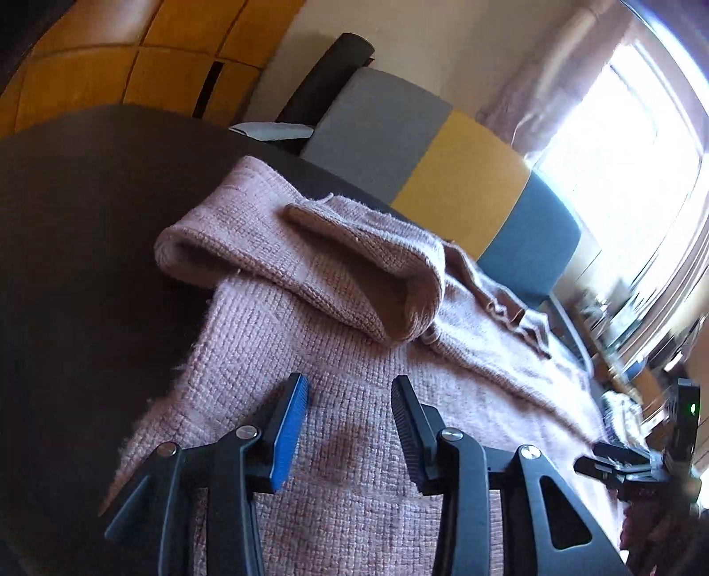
(1) What depth would a depth sensor at the camera report for point <380, 125>? Roughly is fine.
Solution: 773 millimetres
(2) Please tell me the depth of point <559, 272> as seen from the camera. Roughly is fine.
Solution: 877 millimetres
(3) Estimate how far point <459, 161> lies from point <380, 125> in the physical scene. Roughly is fine.
Solution: 297 millimetres
